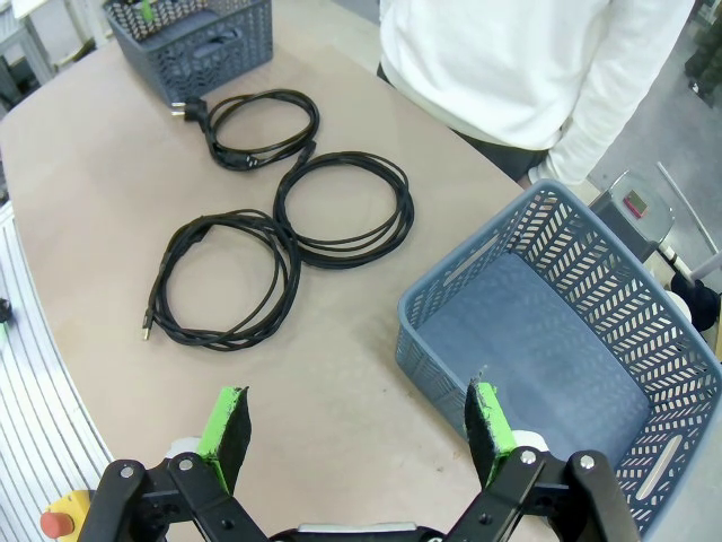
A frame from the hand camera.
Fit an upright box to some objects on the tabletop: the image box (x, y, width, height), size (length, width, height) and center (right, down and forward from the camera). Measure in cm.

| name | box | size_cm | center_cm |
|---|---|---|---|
| coiled black cable | [143, 209, 158, 142] | [17.5, 16.6, 2.7] | [-14.8, 0.0, 43.3] |
| coiled black cable | [173, 89, 147, 83] | [19.0, 14.6, 3.3] | [-15.9, -21.3, 53.2] |

